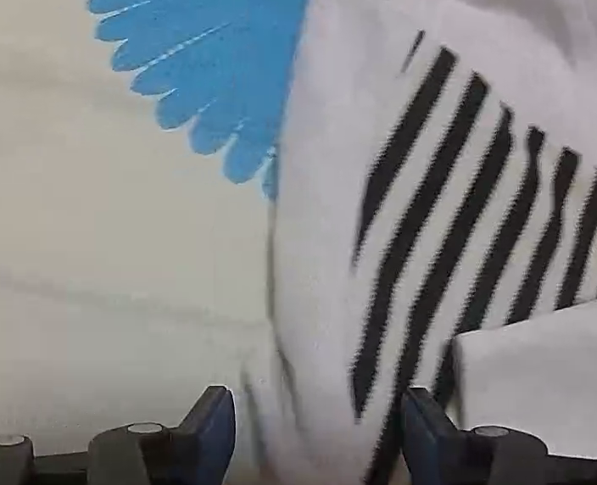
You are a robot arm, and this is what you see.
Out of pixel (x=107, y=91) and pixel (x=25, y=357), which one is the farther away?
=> pixel (x=107, y=91)
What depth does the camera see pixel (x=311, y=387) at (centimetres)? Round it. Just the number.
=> 17
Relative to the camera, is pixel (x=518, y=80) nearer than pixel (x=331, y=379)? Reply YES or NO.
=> NO.
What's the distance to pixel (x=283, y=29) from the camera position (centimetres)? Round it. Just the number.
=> 22
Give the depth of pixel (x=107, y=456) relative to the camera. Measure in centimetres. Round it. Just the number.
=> 9
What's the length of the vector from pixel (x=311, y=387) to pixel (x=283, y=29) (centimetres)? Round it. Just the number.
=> 13
